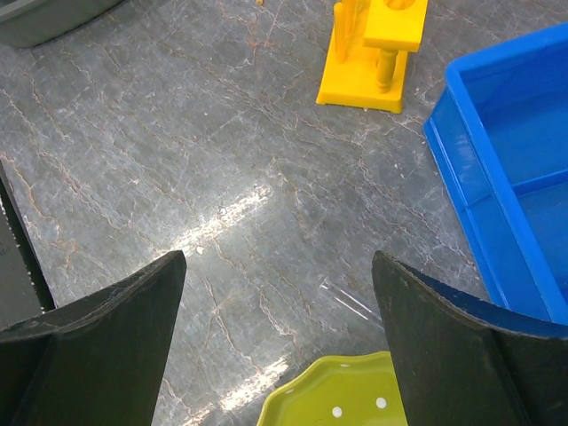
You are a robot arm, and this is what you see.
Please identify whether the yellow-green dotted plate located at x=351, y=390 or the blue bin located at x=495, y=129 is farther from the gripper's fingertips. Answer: blue bin
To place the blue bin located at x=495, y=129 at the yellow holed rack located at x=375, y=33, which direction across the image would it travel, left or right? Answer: left
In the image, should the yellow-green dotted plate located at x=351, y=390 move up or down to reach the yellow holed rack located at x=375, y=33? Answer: up
